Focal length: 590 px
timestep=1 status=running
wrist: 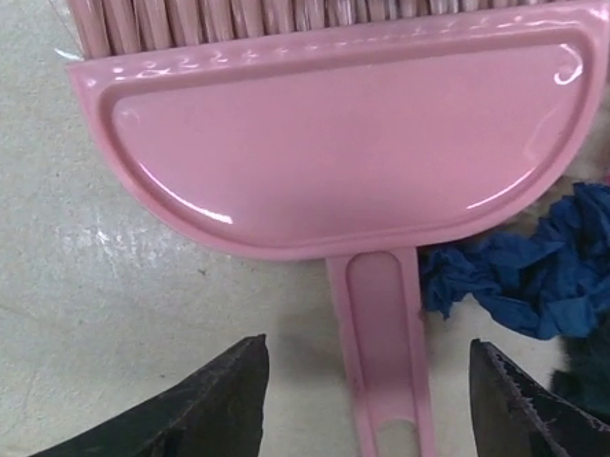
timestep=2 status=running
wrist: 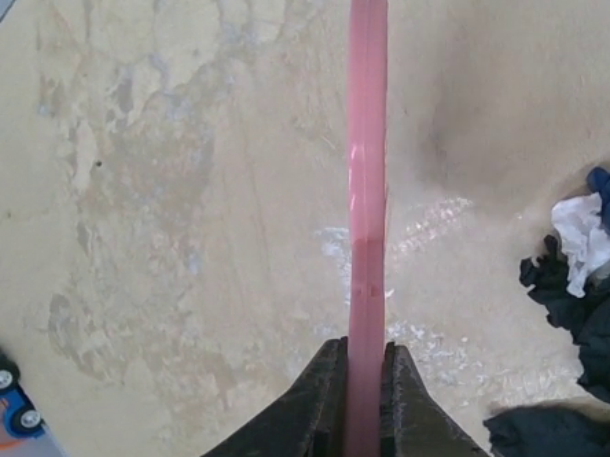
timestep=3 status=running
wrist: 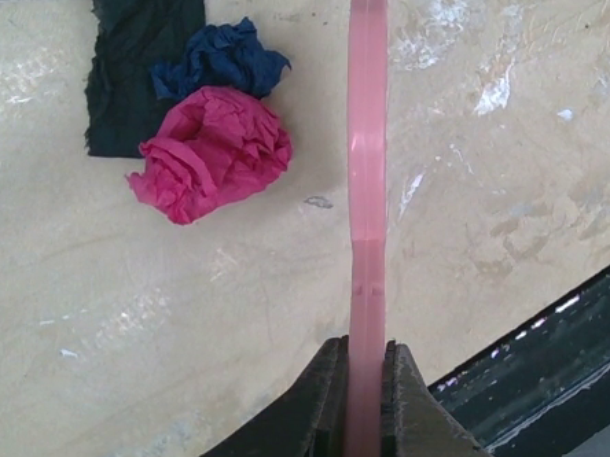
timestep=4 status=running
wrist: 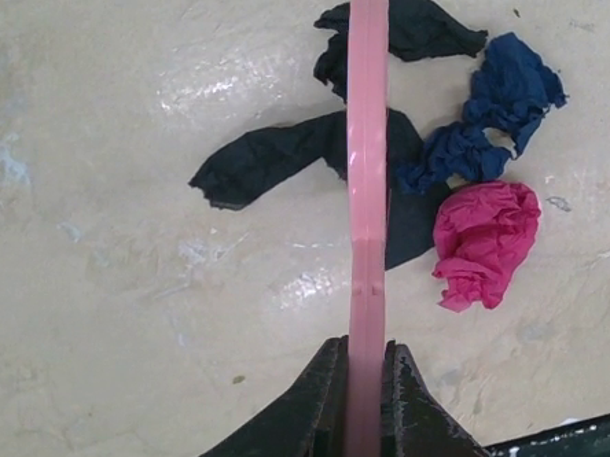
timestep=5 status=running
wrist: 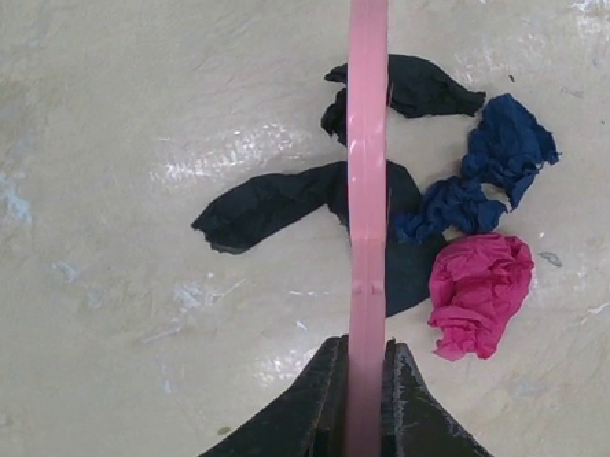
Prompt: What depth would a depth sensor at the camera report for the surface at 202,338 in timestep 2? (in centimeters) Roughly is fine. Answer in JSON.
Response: {"result_cm": 42}

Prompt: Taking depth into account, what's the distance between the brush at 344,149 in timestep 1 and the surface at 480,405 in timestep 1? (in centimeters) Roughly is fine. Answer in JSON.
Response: {"result_cm": 7}

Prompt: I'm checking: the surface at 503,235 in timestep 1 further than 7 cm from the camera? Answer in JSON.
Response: {"result": true}

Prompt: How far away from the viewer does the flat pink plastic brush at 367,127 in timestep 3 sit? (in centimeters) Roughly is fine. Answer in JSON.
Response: {"result_cm": 15}

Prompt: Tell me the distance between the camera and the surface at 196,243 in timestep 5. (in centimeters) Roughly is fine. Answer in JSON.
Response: {"result_cm": 35}

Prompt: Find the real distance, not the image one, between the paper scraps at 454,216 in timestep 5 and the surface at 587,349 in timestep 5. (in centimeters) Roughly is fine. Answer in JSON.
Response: {"result_cm": 12}

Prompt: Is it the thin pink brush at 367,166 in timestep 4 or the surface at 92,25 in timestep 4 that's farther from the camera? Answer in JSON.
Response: {"result": "surface at 92,25 in timestep 4"}

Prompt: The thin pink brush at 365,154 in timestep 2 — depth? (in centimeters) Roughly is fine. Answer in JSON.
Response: {"result_cm": 15}

